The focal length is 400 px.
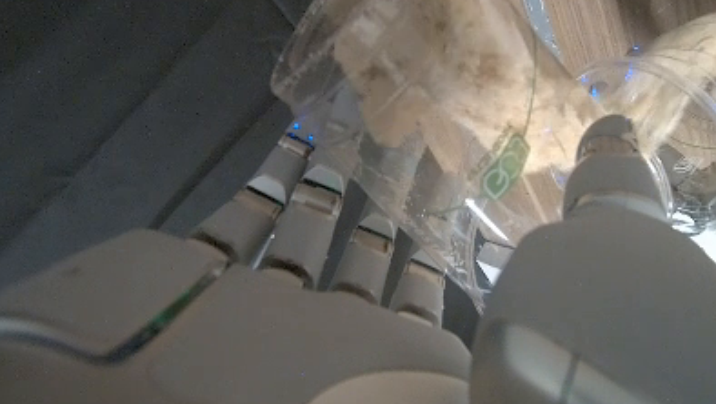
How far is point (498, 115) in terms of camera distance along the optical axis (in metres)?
0.11

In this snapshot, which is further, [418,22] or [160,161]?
[160,161]

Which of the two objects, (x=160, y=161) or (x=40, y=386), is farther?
(x=160, y=161)

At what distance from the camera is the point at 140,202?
466 mm

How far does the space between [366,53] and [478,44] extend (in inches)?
1.18

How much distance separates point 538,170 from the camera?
109 millimetres

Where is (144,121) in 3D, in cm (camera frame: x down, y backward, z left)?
(-8.0, -45.7, 22.5)

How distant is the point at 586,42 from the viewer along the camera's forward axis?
0.35 m

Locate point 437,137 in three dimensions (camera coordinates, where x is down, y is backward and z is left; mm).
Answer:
(-16, -107, -22)

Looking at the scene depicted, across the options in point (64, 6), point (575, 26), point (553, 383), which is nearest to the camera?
point (553, 383)

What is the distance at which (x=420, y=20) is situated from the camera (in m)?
0.10

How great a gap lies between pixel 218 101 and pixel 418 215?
0.43 metres

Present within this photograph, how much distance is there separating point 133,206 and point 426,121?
44.1 cm

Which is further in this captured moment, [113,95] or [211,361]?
[113,95]

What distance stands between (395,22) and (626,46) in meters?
0.33

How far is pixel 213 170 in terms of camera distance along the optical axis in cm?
49.9

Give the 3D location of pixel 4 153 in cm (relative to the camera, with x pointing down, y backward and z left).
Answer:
(-4.1, -40.5, 31.9)

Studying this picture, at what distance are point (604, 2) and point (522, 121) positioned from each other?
29.2 cm

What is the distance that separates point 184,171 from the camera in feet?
1.58

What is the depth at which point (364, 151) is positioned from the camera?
0.11 m

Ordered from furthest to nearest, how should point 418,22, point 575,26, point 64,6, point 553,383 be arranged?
point 64,6 > point 575,26 > point 418,22 > point 553,383

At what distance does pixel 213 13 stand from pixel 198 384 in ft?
1.62

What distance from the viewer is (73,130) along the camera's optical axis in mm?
428
